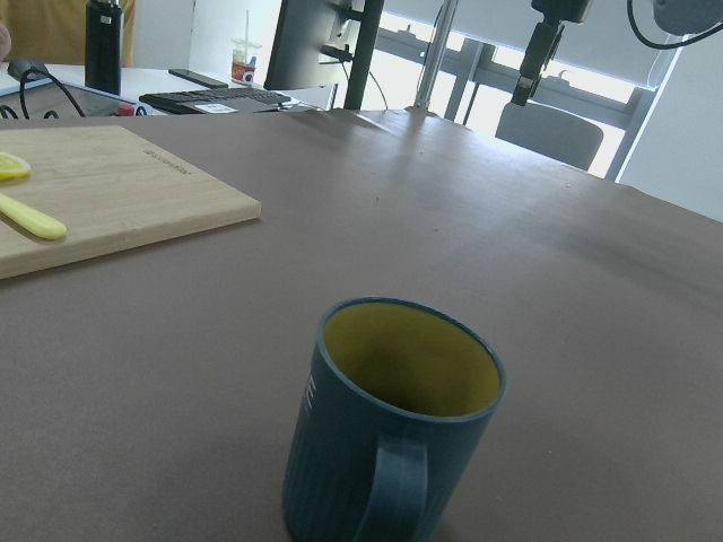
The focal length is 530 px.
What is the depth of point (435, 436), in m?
0.19
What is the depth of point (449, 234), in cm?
64.1
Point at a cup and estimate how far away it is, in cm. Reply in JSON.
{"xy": [404, 386], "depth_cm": 26.7}
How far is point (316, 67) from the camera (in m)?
1.15
